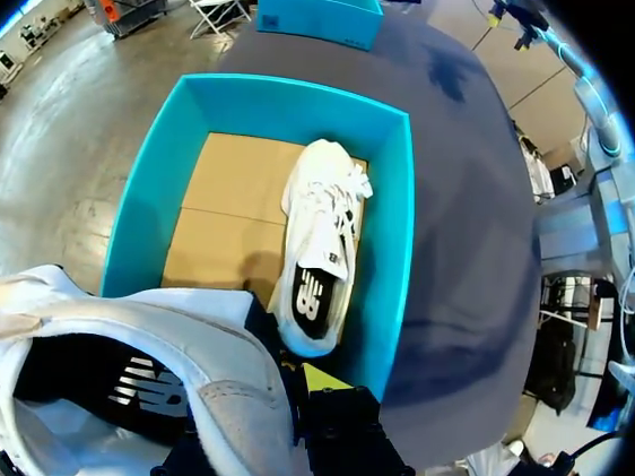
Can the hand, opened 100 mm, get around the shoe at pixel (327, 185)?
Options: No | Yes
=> Yes
